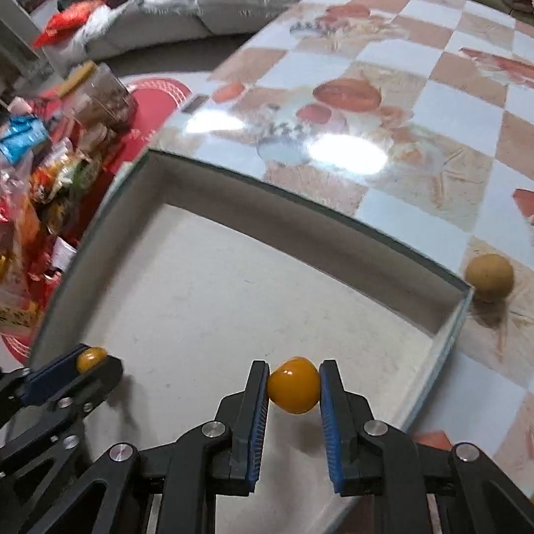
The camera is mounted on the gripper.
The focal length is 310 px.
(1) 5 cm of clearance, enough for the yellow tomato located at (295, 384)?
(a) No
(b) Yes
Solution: b
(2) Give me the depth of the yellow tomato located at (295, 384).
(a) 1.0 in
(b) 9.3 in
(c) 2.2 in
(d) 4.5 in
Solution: d
